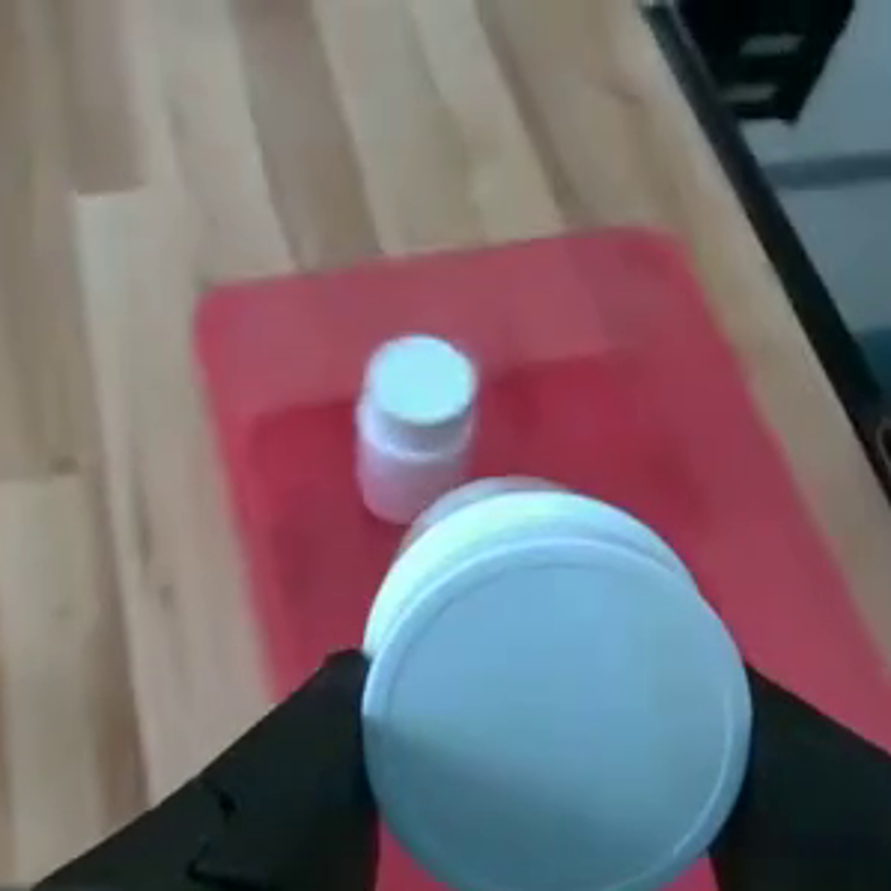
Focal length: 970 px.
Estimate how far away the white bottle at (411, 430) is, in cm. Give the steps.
Actual span ≈ 3.9 cm
Edge pixels: (359, 430), (472, 430)
Apparent span = 472 - 359 = 113 px
Distance from the camera = focal length · actual span / apparent span = 970 · 3.9 / 113 = 33.5 cm
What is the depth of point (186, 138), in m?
0.457
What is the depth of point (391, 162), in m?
0.466
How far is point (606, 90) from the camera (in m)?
0.506
